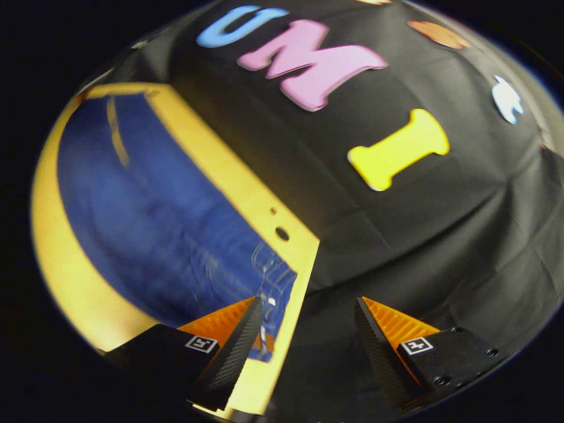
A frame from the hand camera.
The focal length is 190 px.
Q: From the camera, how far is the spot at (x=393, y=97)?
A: The depth is 14.7 in.
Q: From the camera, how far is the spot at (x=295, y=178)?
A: The depth is 25.4 in.
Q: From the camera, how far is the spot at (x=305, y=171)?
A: The depth is 24.2 in.
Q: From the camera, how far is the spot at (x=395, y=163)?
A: The depth is 18.7 in.
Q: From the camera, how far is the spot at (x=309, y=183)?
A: The depth is 24.9 in.
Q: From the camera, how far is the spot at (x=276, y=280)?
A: The depth is 16.2 in.
